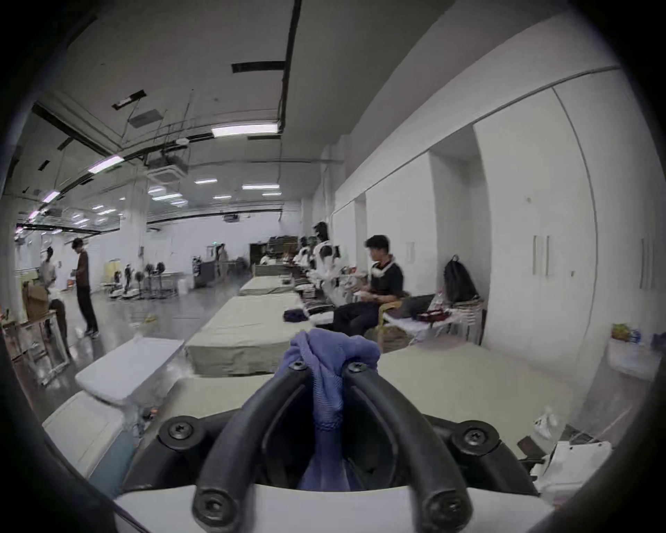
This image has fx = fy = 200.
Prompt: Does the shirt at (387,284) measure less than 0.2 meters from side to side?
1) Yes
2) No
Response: 2) No

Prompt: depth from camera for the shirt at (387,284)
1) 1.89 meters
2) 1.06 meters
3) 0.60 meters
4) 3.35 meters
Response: 1) 1.89 meters

